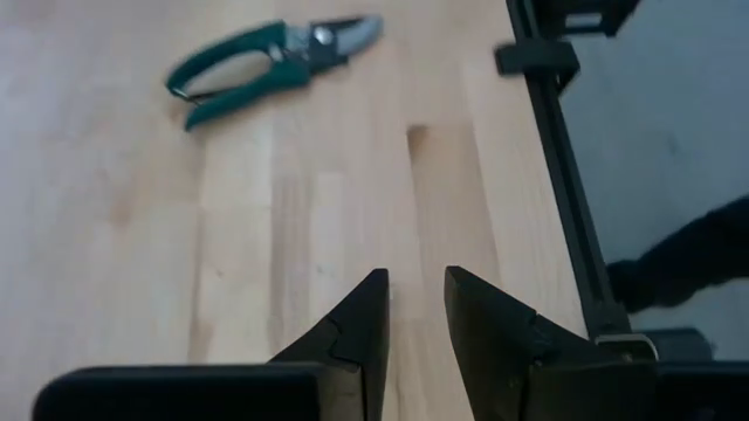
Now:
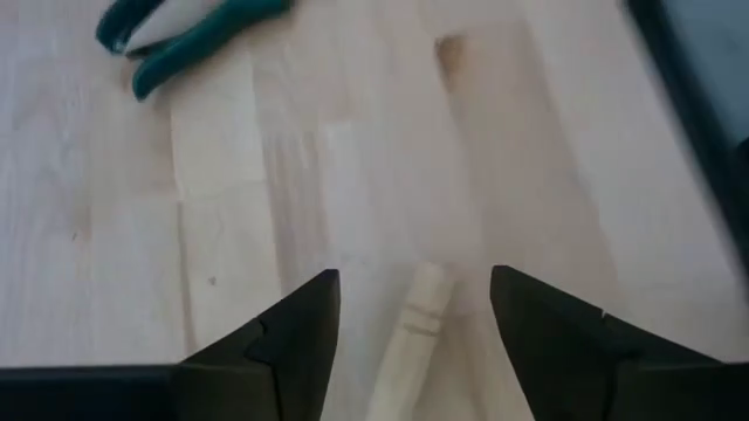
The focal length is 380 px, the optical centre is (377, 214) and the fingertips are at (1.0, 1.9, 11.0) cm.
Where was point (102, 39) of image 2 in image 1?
[167, 85]
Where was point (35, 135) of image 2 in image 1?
[96, 143]
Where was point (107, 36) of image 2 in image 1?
[171, 84]
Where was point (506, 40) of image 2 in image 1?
[456, 135]
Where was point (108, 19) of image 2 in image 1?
[176, 73]
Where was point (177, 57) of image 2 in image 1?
[221, 107]
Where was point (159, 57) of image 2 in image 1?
[209, 105]
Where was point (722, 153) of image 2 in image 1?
[583, 230]
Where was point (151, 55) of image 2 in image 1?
[202, 102]
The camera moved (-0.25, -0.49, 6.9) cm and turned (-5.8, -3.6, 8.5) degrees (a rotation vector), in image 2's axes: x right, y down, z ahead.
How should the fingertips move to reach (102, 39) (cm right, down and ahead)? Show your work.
Match in image 1: (167, 85)
Lens distortion: small
Without the rotation = (167, 85) rotated by (5.8, 3.6, -8.5) degrees = (171, 77)
Parallax in x = 171 - 102 = 69 px
Pixels from centre = 171 - 377 = -206 px
Depth = (focal length * move right - pixels from centre * move ahead) / parallax = (380 * (-0.25) - (-206) * 6.9) / 69 = (-95 - (-1421.4)) / 69 = 1326.4 / 69 = 19.2 cm
Right of the camera ~ -14.1 cm
Down from the camera ~ -8.9 cm
Offset = (right, down, depth) - fingertips = (-14.1, -8.9, 19.2) - (1.0, 1.9, 11.0) = (-15.1, -10.8, 8.2) cm
Between the fingers? no
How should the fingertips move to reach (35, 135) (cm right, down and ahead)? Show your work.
Match in image 1: (96, 143)
Lens distortion: small
Without the rotation = (96, 143) rotated by (5.8, 3.6, -8.5) degrees = (117, 146)
Parallax in x = 117 - 35 = 82 px
Pixels from centre = 117 - 377 = -260 px
Depth = (focal length * move right - pixels from centre * move ahead) / parallax = (380 * (-0.25) - (-260) * 6.9) / 82 = (-95 - (-1794)) / 82 = 1699 / 82 = 20.7 cm
Right of the camera ~ -18.9 cm
Down from the camera ~ -4.4 cm
Offset = (right, down, depth) - fingertips = (-18.9, -4.4, 20.7) - (1.0, 1.9, 11.0) = (-19.9, -6.3, 9.7) cm
Between the fingers? no
